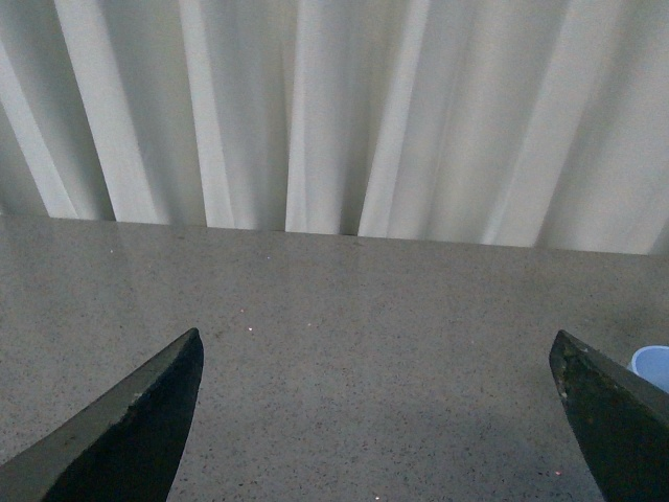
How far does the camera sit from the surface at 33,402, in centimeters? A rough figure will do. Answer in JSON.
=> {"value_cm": 39}
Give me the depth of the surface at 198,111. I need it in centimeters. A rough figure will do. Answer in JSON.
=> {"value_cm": 57}
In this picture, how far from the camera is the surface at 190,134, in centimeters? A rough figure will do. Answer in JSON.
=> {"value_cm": 62}
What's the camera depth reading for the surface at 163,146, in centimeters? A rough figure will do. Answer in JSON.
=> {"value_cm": 64}
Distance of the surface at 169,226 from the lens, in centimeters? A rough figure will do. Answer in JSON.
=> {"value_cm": 70}
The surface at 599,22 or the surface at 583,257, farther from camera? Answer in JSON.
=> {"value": "surface at 583,257"}
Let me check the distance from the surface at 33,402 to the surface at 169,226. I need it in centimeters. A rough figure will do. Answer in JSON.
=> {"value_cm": 36}
